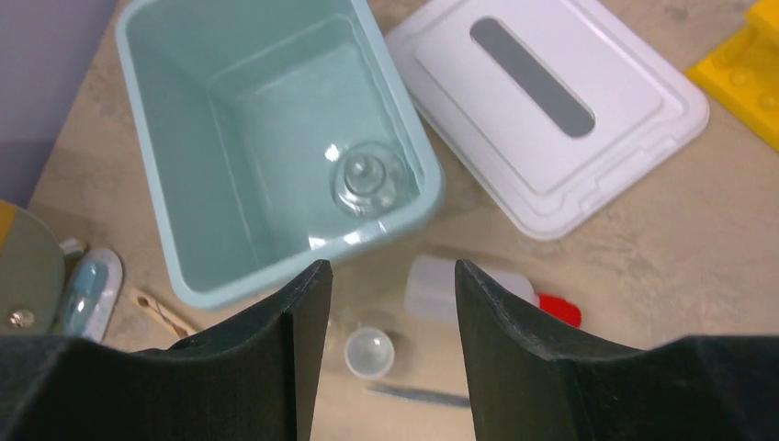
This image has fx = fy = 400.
Would at least one of these be false in the camera view: 'the red cap at [563, 308] is left of the gripper', 'the gripper is right of the red cap at [563, 308]'?
(1) yes
(2) no
-> 1
Sharing only one half of the picture, right or left, which half would mostly show the red cap at [563, 308]?
(1) right
(2) left
-> 1
